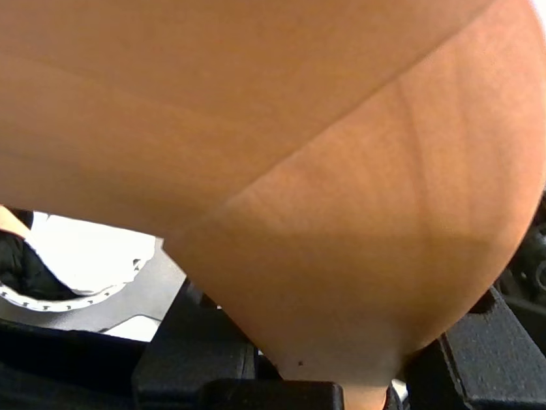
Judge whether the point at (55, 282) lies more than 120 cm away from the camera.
No.
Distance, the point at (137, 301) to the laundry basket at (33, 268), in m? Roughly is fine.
0.28 m.
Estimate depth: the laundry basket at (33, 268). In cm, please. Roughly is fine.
91 cm.
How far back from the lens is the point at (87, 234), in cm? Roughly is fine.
97 cm.
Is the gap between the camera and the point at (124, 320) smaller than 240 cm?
Yes.
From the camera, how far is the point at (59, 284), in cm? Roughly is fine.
95 cm.
